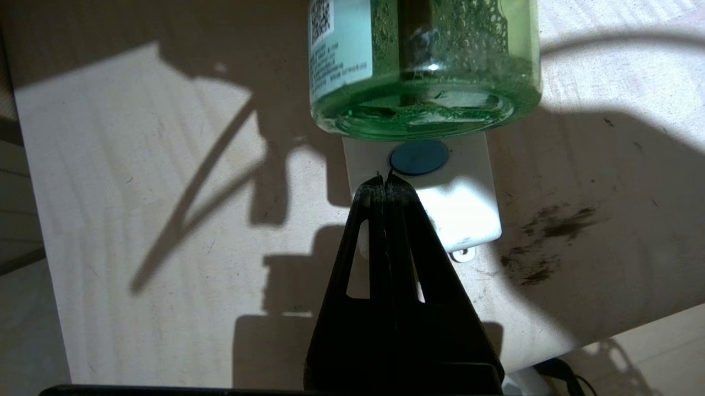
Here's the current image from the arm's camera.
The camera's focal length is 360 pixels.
The depth of the spot at (683, 233) is 166 mm.
distance from the spot at (683, 233) to the spot at (627, 277) is roughly 34 mm
A string stretched from the spot at (38, 20) to the spot at (518, 314) would measure 282 mm.
The range from the camera to the spot at (456, 201) is 133 mm.
